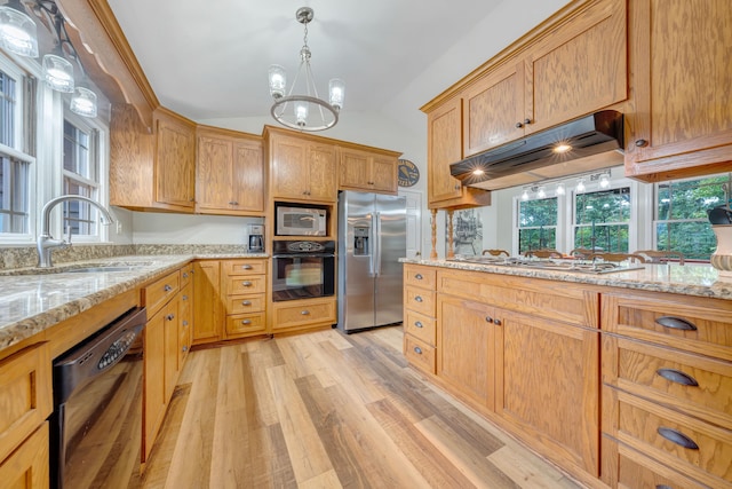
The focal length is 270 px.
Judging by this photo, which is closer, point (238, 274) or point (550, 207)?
point (238, 274)

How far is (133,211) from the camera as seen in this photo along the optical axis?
2.90 m

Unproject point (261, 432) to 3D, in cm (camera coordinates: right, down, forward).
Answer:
(-58, 104, 149)

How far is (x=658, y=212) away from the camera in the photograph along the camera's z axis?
362 centimetres

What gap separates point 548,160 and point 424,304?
123cm

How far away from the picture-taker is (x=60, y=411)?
0.61 m

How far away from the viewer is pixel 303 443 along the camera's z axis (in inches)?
55.4

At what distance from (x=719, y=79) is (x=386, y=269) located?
2706mm

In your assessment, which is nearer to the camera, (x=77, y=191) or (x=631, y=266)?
(x=631, y=266)

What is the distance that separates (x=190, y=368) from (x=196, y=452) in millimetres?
1062

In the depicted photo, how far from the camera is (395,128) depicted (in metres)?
4.38

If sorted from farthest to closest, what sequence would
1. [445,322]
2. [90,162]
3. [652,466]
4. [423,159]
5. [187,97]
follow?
[423,159]
[187,97]
[90,162]
[445,322]
[652,466]

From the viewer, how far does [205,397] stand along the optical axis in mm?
1792

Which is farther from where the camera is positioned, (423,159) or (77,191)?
(423,159)

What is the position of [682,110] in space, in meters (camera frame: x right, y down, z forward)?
(1.32, -0.56, 1.11)

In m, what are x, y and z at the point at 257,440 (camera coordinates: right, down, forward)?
(-0.58, 1.04, 1.43)

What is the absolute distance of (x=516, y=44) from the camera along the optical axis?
1635 mm

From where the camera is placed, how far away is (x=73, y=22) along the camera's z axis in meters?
1.32

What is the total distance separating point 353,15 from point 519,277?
2288 mm

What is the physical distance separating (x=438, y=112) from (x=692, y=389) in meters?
2.15

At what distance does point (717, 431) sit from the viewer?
33.2 inches

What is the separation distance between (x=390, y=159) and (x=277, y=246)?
73.6 inches

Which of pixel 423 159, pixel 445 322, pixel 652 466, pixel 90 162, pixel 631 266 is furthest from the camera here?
pixel 423 159
